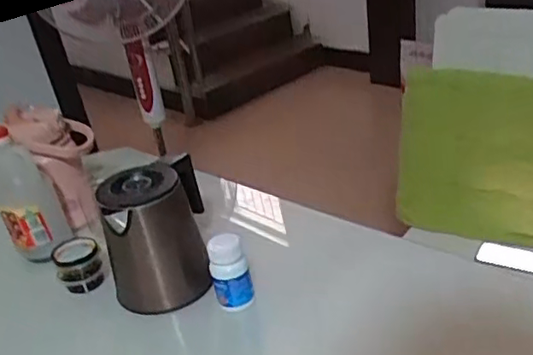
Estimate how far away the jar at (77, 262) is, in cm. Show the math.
Opposite edges: (77, 236), (77, 294)
True size ≈ 8.9 cm
Size in pixels = 294 - 236 = 58 px
Focal length ≈ 600 px
Depth = focal length × true size / size in pixels = 600 × 8.9 / 58 = 92.1 cm
